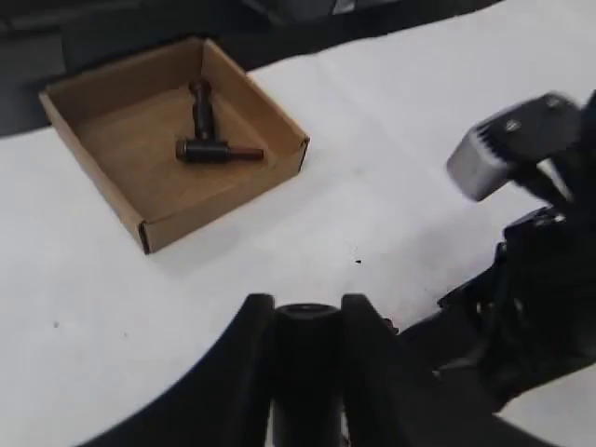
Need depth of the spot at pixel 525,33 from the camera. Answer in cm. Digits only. 59.1
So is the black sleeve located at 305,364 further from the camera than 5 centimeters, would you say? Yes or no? yes
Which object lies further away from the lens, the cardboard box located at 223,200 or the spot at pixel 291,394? cardboard box located at 223,200
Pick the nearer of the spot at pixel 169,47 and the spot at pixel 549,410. spot at pixel 549,410
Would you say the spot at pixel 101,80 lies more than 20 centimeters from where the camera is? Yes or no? yes
